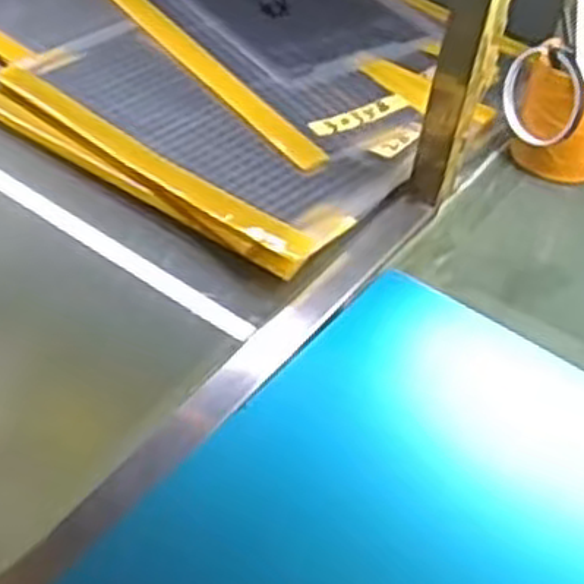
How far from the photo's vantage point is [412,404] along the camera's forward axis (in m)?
1.07

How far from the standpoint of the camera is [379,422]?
1.06 meters

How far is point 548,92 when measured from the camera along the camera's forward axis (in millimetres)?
824

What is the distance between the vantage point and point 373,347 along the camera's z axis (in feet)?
3.54

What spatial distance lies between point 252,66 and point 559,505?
0.52 m

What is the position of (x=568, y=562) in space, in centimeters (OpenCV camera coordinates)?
(25.2, 24.7, 93.4)

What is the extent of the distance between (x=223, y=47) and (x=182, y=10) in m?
0.08

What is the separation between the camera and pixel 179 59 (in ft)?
2.99

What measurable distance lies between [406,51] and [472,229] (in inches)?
9.41

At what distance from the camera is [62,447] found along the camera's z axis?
0.67 m

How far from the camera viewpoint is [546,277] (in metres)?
0.79

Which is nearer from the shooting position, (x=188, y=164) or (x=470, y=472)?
(x=188, y=164)

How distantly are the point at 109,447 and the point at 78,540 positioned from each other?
0.389ft

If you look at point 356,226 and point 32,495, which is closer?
point 32,495

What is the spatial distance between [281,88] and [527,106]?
0.724 ft

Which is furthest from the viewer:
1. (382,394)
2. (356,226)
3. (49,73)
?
(382,394)

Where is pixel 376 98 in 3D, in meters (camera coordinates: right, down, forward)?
(0.078, -0.180, 0.901)

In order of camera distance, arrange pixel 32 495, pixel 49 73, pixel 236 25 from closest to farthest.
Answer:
pixel 32 495 → pixel 49 73 → pixel 236 25

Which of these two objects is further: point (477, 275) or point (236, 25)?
point (236, 25)

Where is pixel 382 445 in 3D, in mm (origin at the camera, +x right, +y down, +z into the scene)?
(94, 161, 1054)

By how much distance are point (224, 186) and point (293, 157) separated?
0.08 metres

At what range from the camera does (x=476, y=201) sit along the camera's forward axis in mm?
841

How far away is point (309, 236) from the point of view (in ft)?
2.42
